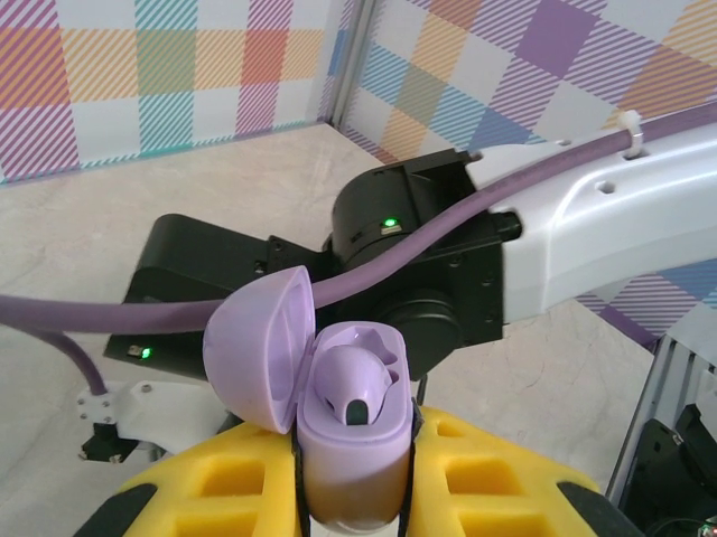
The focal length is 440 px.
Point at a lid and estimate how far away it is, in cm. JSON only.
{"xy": [260, 330], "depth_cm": 6.9}
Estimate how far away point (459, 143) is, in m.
0.810
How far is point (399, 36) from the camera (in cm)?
81.2
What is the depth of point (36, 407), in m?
0.354
